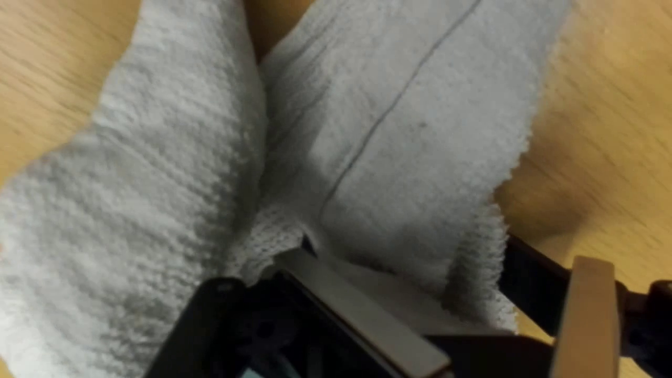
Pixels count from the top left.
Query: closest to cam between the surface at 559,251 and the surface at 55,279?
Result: The surface at 55,279 is nearer the lens.
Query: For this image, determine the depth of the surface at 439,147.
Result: Close to 13.1 cm.
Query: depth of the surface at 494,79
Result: It's about 12.2 cm away.
